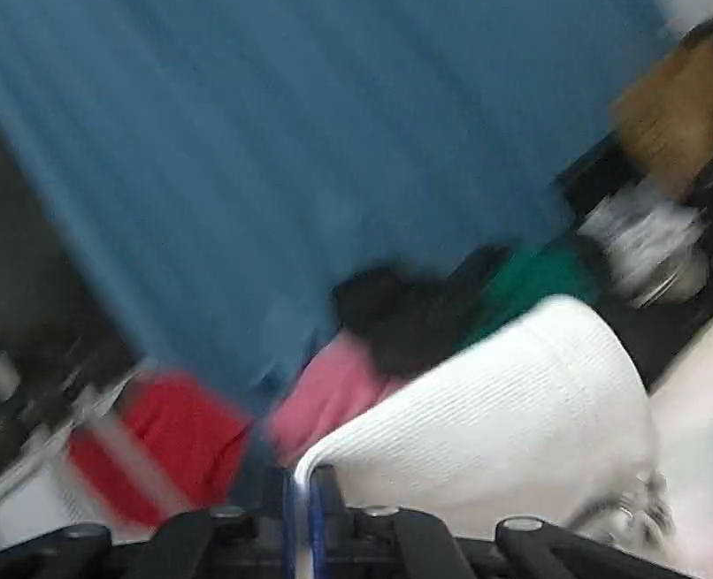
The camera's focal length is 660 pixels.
Let me know the depth of pixel (131, 438). (Unit: m)
~1.16 metres.
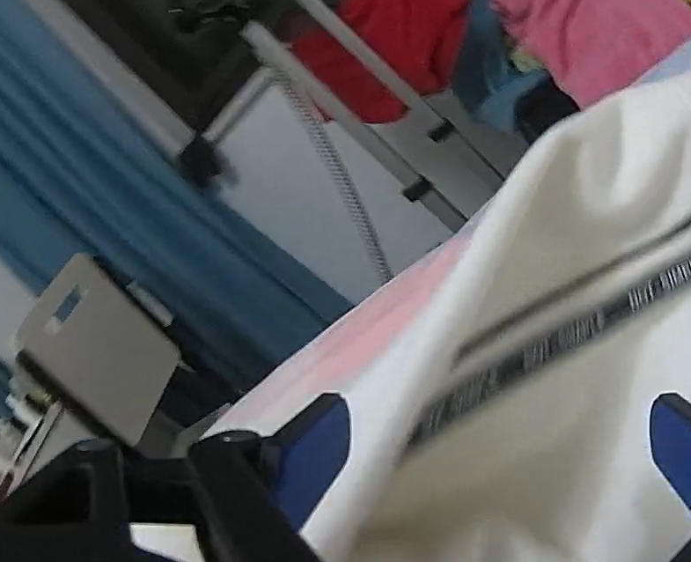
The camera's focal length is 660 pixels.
Let me know the depth of pixel (31, 32). (Unit: m)
~1.62 metres.
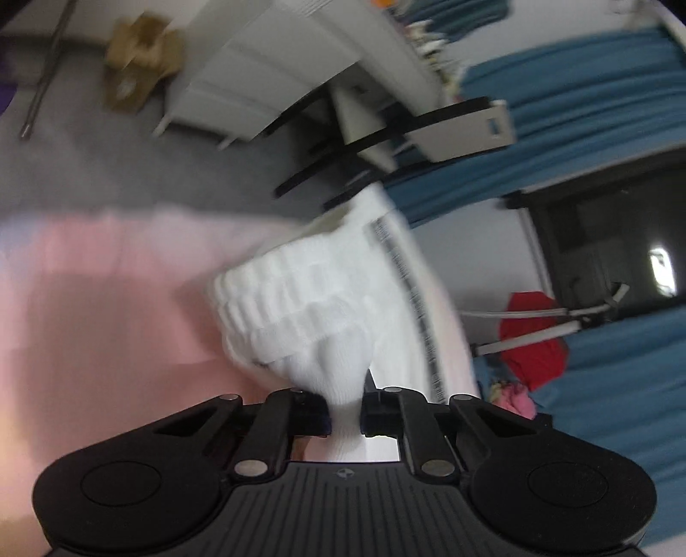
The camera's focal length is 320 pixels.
Let me know the depth of pixel (202, 120). (Unit: m)
~0.87 metres.
